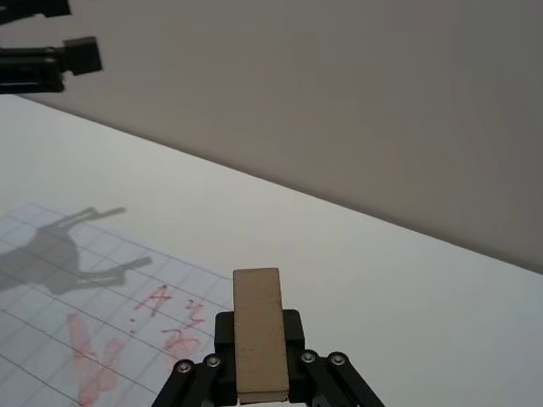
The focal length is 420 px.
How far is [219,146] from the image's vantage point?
1.680 ft

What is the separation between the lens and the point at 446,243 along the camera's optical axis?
16.47 inches

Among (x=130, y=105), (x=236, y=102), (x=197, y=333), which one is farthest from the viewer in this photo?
(x=130, y=105)

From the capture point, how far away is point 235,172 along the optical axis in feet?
1.647

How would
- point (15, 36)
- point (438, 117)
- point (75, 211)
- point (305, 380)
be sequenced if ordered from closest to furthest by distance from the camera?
point (305, 380)
point (438, 117)
point (75, 211)
point (15, 36)

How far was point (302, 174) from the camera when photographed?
1.559 ft

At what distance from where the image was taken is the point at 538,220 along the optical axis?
375 mm

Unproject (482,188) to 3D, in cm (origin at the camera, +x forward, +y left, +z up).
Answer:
(38.5, -18.9, 1.3)

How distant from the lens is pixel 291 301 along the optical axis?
0.348 metres

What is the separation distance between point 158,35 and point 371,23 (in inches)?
9.62

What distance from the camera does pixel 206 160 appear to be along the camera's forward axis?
0.519 meters

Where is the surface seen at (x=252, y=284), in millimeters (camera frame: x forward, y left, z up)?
(160, 7, -31)

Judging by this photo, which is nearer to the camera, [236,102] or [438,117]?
[438,117]

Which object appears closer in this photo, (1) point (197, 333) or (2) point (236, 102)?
(1) point (197, 333)

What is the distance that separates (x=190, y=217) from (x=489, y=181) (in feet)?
0.928

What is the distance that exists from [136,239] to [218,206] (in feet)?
0.315

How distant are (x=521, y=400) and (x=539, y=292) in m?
0.116

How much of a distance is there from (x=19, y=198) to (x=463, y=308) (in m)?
0.451

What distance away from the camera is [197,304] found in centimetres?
33.4

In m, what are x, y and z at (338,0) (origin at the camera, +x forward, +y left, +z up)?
(0.360, -0.057, 0.172)

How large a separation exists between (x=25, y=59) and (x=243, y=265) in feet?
0.766

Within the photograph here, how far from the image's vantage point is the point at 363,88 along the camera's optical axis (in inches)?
15.36

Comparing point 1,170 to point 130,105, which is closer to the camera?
point 1,170
